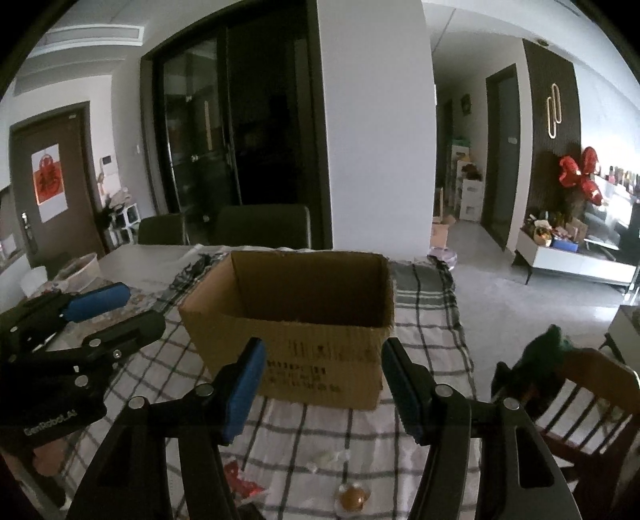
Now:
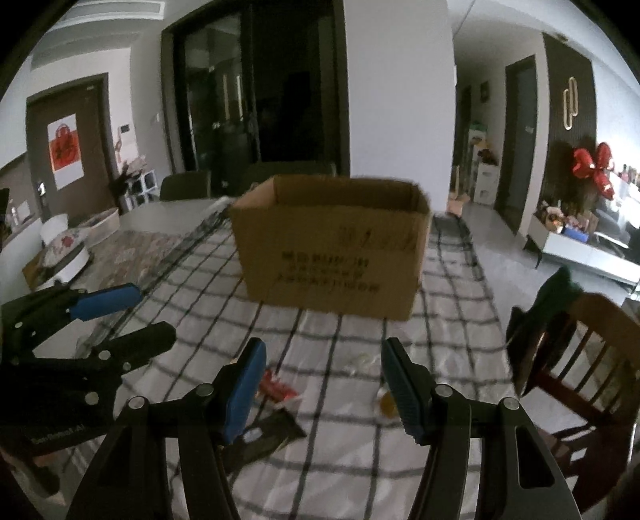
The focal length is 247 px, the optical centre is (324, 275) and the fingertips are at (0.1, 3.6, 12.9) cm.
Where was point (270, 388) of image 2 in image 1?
[237, 485]
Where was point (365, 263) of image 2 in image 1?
[321, 370]
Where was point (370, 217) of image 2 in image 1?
[321, 333]
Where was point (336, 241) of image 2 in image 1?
[289, 353]
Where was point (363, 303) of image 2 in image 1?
[325, 398]
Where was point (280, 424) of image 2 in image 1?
[249, 515]
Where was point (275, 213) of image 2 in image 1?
[222, 324]
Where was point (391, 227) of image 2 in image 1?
[348, 342]
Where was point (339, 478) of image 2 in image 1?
out of view
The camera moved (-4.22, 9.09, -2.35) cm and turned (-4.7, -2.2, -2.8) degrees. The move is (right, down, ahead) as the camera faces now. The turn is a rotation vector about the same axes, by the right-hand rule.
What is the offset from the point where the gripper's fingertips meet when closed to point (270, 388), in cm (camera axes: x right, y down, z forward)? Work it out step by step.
Match in image 1: (237, 485)
Lens distortion: too large to triangulate
Estimated depth ≈ 22.3 cm
Right of the camera ≈ -5.3 cm
Down from the camera ≈ 11.2 cm
Offset = (right, down, depth) − fingertips = (-5.3, 11.2, 22.3) − (0.1, 3.6, 12.9) = (-5.4, 7.6, 9.4) cm
If I closed now, would that point be between the fingertips? no
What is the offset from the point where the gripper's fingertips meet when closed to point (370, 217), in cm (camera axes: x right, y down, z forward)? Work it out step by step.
Match in image 1: (321, 333)
Lens distortion: small
Corrected for the turn = (321, 333) rotated by (4.7, 2.2, 2.8) degrees = (328, 312)
Disparity in y = 312 − 217 = 95 px
Pixels from centre = 312 − 275 = 37 px
Depth = (focal length × move down − pixels from centre × move ahead) / disparity = (247 × 9.09 − 37 × (-2.35)) / 95 = (2245.23 − (-86.95)) / 95 = 2332.18 / 95 = 24.5 cm
Right of the camera ≈ 4.8 cm
Down from the camera ≈ -6.0 cm
Offset = (right, down, depth) − fingertips = (4.8, -6.0, 24.5) − (0.1, 3.6, 12.9) = (4.7, -9.6, 11.6) cm
If I closed now, would that point be between the fingertips? no
